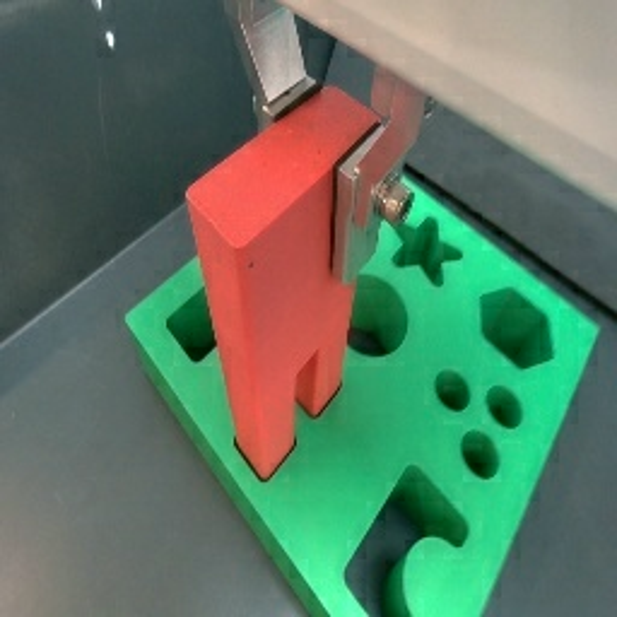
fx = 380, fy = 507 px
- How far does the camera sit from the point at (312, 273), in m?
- 0.130 m
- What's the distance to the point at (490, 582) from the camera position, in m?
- 0.180 m
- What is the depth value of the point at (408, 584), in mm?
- 178 mm
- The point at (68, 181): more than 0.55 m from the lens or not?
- no
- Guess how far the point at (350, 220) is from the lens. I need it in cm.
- 11.6 cm
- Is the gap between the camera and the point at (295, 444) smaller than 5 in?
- no
